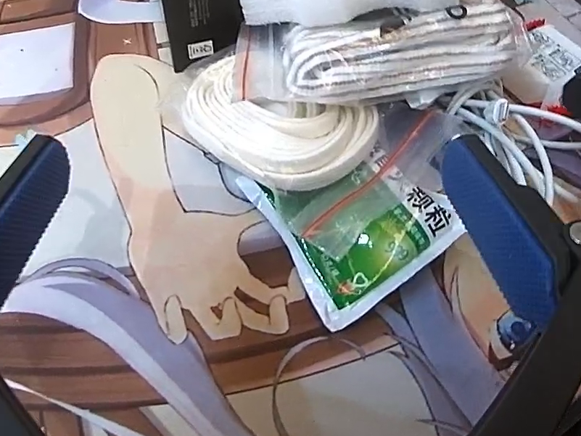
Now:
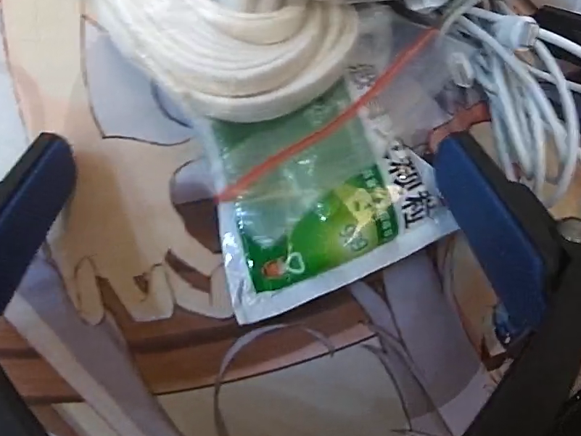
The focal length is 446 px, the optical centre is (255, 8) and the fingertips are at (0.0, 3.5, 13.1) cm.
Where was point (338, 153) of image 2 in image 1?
[372, 203]
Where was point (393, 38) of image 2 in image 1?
[403, 128]
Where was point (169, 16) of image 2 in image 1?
[241, 123]
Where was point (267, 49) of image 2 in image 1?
[315, 141]
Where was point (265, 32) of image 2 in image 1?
[312, 129]
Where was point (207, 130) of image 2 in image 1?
[268, 201]
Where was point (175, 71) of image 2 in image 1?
[252, 160]
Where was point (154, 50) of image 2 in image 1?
[236, 147]
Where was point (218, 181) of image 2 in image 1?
[282, 234]
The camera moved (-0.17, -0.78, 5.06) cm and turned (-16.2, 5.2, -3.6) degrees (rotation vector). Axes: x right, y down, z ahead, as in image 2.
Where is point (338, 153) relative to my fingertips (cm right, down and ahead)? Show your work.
In image 1: (372, 203)
Lens distortion: too large to triangulate
Depth by eye ≈ 10.9 cm
Right of the camera ≈ 2.1 cm
Down from the camera ≈ 3.7 cm
From the fingertips = (right, down, depth) - fingertips = (2.1, 3.7, 10.9) - (0.0, 3.5, 13.1) = (2.1, 0.2, -2.2) cm
Between the fingers? maybe
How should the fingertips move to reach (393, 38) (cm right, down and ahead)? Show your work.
In image 1: (403, 128)
Lens distortion: too large to triangulate
Depth by eye ≈ 12.8 cm
Right of the camera = (x - centre x) · depth / focal length = (393 - 255) · 12.8 / 446 = 4.0 cm
Down from the camera = (y - centre y) · depth / focal length = (38 - 8) · 12.8 / 446 = 0.9 cm
From the fingertips = (right, down, depth) - fingertips = (4.0, 0.9, 12.8) - (0.0, 3.5, 13.1) = (4.0, -2.6, -0.3) cm
Between the fingers? no
